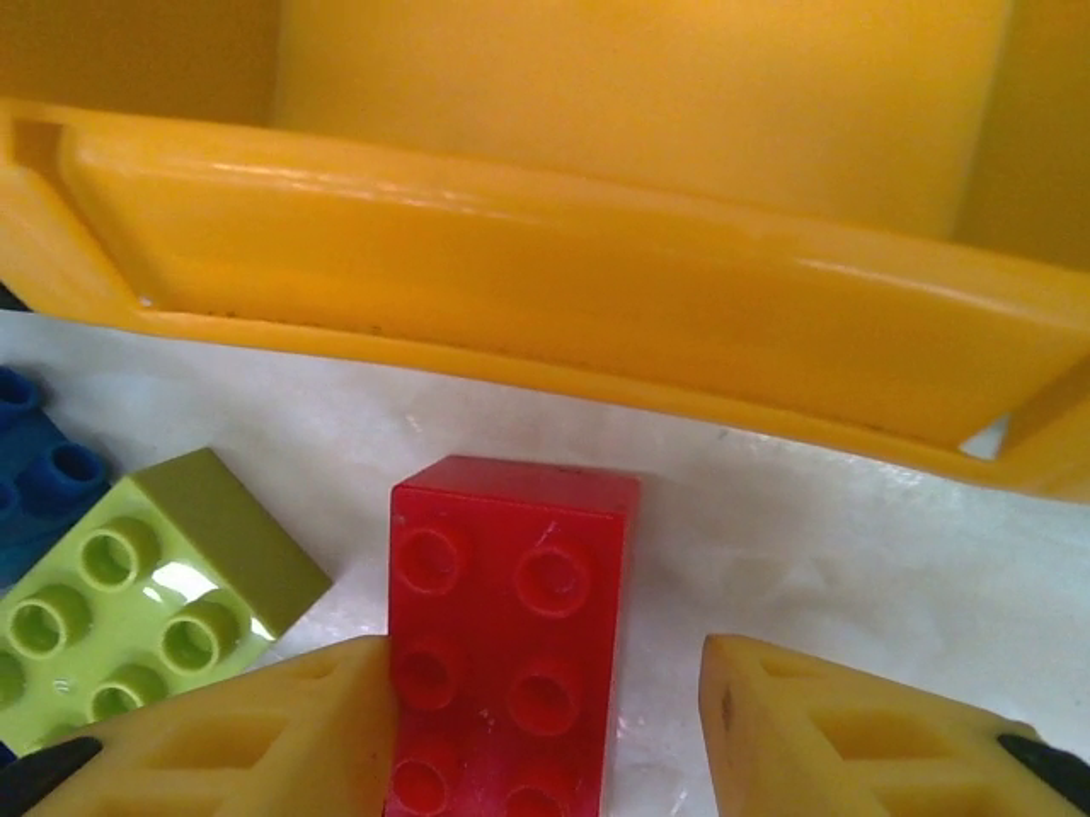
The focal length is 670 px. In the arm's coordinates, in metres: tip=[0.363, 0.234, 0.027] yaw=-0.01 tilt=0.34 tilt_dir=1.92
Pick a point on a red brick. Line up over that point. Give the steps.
Red brick: at (503, 630)
Spot straight below the gripper: (549, 668)
Error right in the image: about -0.005 m
Error up in the image: about 0.007 m
Image right, in the arm's axes = (cos(yaw), sin(yaw)) = (cos(-0.01), sin(-0.01)) = (1.000, -0.010)
Image up, in the arm's axes = (-sin(yaw), cos(yaw)) = (0.010, 1.000)
Move = error right * image right + error up * image up = -0.005 * (1.000, -0.010) + 0.007 * (0.010, 1.000) = (-0.005, 0.007) m
New position = tip + move = (0.363, 0.234) + (-0.005, 0.007) = (0.358, 0.241) m
Length of the move = sqrt((-0.005)^2 + 0.007^2) = 0.009 m
Lined up to begin with (within 0.02 m)? 0.009 < 0.02, so yes
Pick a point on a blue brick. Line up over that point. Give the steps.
Blue brick: at (34, 468)
Spot straight below the gripper: (549, 668)
Error right in the image: about -0.079 m
Error up in the image: about 0.026 m
Image right, in the arm's axes = (cos(yaw), sin(yaw)) = (cos(-0.01), sin(-0.01)) = (1.000, -0.010)
Image up, in the arm's axes = (-sin(yaw), cos(yaw)) = (0.010, 1.000)
Move = error right * image right + error up * image up = -0.079 * (1.000, -0.010) + 0.026 * (0.010, 1.000) = (-0.079, 0.027) m
New position = tip + move = (0.363, 0.234) + (-0.079, 0.027) = (0.284, 0.261) m
Length of the move = sqrt((-0.079)^2 + 0.027^2) = 0.083 m
Lined up to begin with (within 0.02 m)? 0.083 >= 0.02, so no
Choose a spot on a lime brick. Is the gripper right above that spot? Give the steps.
Lime brick: at (143, 596)
Spot straight below the gripper: (549, 668)
Error right in the image: about -0.058 m
Error up in the image: about 0.008 m
Image right, in the arm's axes = (cos(yaw), sin(yaw)) = (cos(-0.01), sin(-0.01)) = (1.000, -0.010)
Image up, in the arm's axes = (-sin(yaw), cos(yaw)) = (0.010, 1.000)
Move = error right * image right + error up * image up = -0.058 * (1.000, -0.010) + 0.008 * (0.010, 1.000) = (-0.058, 0.009) m
New position = tip + move = (0.363, 0.234) + (-0.058, 0.009) = (0.305, 0.243) m
Length of the move = sqrt((-0.058)^2 + 0.009^2) = 0.059 m
Lined up (within 0.02 m)? 0.059 >= 0.02, so no
